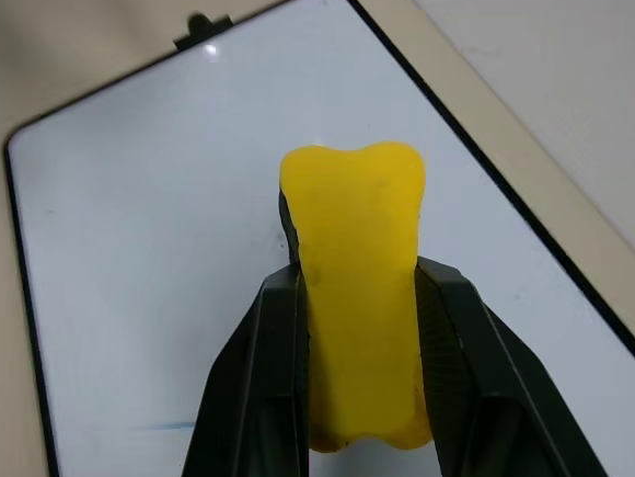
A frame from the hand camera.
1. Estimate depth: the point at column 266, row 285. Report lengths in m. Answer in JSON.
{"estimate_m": 0.086}
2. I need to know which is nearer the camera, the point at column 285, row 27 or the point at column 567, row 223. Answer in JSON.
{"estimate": "point at column 567, row 223"}
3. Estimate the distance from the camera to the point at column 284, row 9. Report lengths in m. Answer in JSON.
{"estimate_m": 0.207}
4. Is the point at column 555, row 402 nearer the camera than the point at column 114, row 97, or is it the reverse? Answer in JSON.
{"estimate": "point at column 555, row 402"}
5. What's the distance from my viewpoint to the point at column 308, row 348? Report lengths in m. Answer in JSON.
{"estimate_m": 0.082}
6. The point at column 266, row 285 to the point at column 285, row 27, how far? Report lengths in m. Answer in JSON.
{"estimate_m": 0.160}
